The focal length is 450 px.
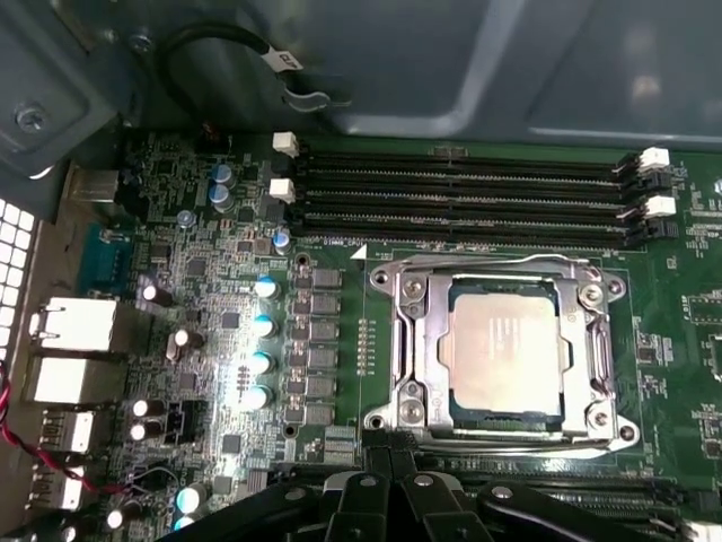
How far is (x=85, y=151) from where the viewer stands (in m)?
0.165

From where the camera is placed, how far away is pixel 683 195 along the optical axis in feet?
0.619

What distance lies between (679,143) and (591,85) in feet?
0.211

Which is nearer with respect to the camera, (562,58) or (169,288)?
(562,58)

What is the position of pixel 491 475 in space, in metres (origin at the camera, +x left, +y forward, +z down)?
(-0.047, 0.161, 0.072)

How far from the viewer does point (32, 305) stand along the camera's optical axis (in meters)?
0.144

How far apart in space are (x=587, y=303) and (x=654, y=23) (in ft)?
0.310

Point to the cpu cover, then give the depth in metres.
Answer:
(408,338), 0.169 metres

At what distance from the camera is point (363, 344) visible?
0.173 meters

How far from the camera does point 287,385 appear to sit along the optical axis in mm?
169

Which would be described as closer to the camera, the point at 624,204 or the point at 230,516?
the point at 230,516

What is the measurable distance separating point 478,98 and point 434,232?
0.175ft

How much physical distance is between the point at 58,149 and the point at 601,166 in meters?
0.202

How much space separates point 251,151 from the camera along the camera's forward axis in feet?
0.633

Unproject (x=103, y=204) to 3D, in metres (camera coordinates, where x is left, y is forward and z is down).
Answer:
(0.095, 0.164, -0.026)

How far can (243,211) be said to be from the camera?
0.607 ft

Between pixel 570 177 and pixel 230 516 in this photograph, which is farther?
pixel 570 177

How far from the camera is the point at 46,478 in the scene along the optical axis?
14.8 cm
